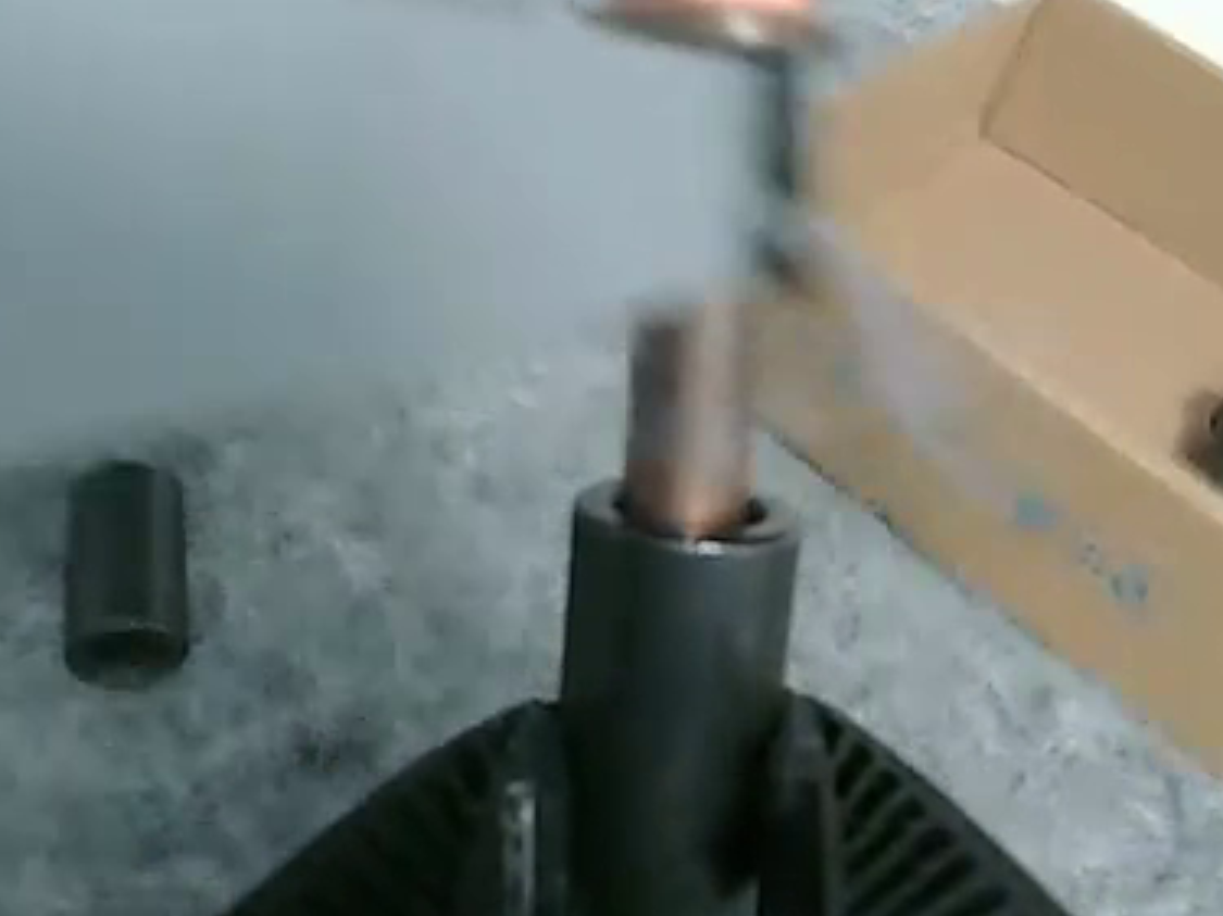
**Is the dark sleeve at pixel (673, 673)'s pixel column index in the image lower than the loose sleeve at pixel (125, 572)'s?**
No.

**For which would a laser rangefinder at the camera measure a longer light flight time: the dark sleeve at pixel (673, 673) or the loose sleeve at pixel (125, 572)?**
The loose sleeve.

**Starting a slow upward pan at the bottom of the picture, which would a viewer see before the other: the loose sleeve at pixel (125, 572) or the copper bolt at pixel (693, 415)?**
The loose sleeve.

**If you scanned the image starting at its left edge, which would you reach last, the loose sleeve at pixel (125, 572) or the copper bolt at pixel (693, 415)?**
The copper bolt.

